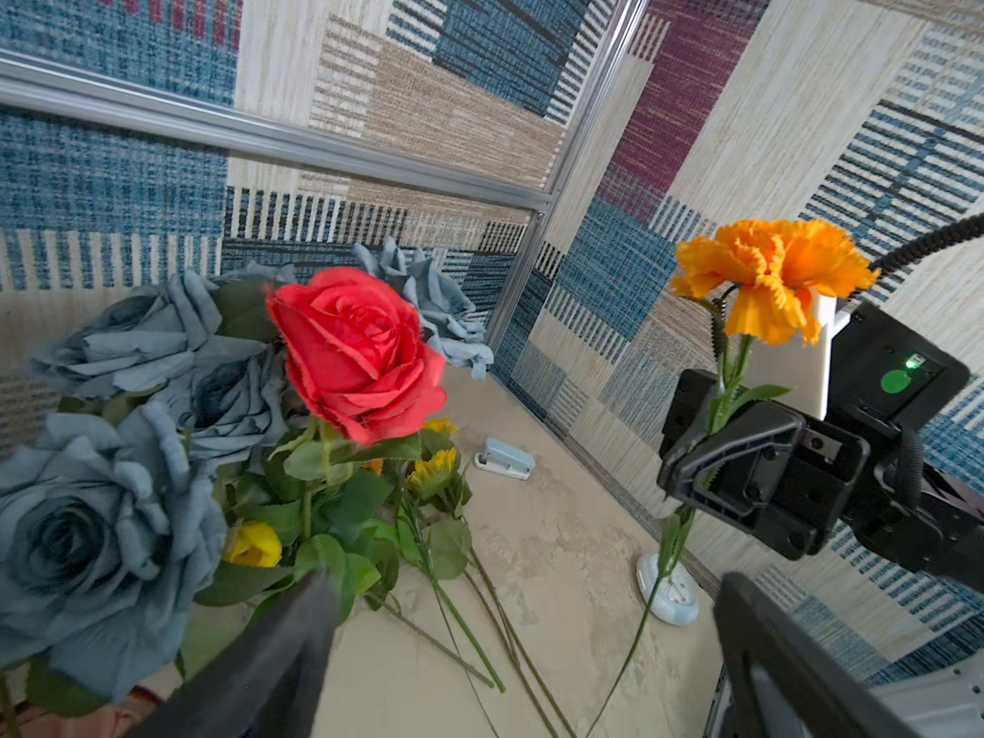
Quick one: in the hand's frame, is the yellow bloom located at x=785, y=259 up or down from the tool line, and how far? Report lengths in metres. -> The gripper should go 0.045 meters up.
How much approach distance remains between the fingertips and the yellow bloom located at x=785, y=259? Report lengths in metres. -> Close to 0.106 meters.
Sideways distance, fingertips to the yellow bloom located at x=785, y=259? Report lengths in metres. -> Estimate: 0.102 meters to the right.
